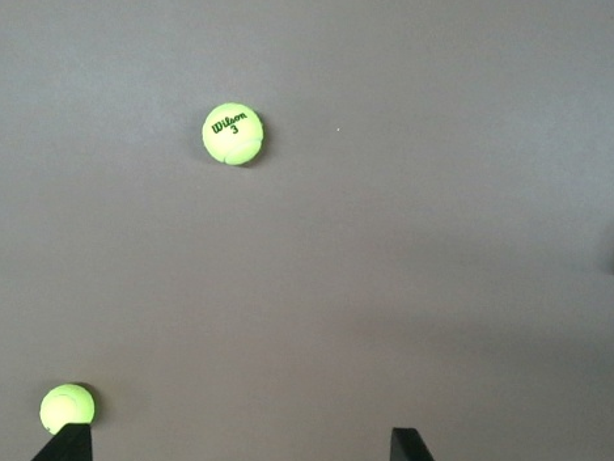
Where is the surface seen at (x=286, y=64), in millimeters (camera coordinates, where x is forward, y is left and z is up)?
(615, 26, 196)

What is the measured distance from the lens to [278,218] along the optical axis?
0.64 metres

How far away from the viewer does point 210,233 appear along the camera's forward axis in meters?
0.64

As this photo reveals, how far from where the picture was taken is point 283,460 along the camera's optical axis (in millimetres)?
681

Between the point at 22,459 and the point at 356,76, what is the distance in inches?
27.57

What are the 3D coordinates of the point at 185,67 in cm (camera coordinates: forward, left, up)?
(61.6, 14.7, 19.6)

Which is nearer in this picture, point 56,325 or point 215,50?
point 215,50

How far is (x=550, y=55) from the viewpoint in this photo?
0.61 m

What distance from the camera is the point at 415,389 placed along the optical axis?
66.5cm

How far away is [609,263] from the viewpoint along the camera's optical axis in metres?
0.64

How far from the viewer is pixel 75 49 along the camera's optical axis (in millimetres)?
615

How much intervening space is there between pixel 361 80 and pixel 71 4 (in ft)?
1.18

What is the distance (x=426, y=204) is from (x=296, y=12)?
0.27 m

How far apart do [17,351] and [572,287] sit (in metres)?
0.74

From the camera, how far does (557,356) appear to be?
2.153ft

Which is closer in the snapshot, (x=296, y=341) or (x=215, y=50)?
(x=215, y=50)

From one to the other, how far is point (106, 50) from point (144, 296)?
12.19 inches

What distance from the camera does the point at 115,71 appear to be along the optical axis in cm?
61.7

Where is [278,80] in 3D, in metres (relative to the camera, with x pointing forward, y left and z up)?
(0.617, 0.035, 0.178)

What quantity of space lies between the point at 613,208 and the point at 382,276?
0.933 feet
